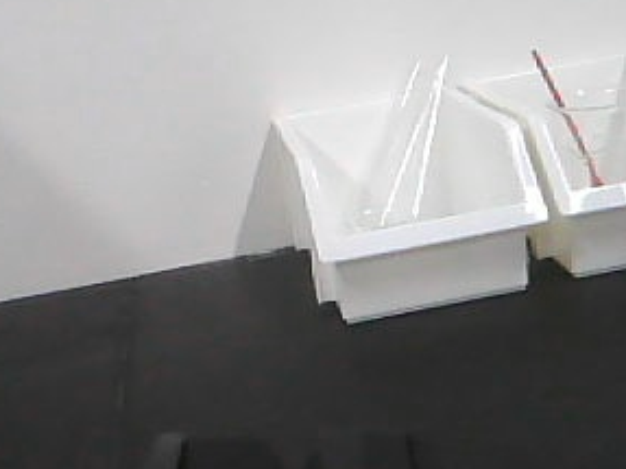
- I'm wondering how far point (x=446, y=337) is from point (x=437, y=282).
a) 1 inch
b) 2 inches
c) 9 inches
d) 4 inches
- b)
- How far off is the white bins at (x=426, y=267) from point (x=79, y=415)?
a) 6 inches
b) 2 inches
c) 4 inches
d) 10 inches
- d)
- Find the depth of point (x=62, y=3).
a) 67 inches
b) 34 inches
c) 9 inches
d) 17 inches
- b)
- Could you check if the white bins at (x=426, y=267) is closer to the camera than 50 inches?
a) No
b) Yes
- b)
